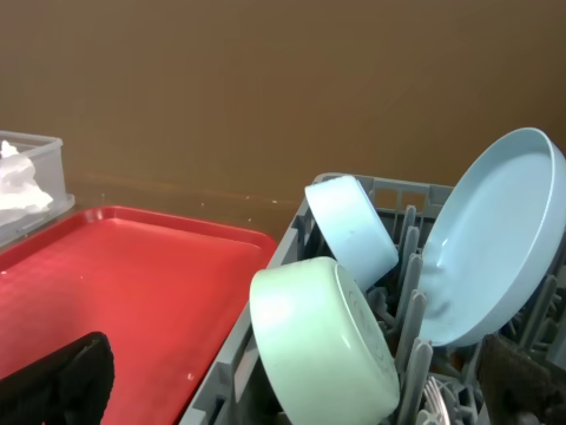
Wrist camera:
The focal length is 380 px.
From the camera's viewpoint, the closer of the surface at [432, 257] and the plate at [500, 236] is the plate at [500, 236].
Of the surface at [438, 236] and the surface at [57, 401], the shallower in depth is the surface at [57, 401].
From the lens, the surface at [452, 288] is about three hundred fifty-one millimetres away.
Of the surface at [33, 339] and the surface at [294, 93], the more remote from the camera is the surface at [294, 93].
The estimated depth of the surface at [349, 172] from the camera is six hundred seven millimetres.
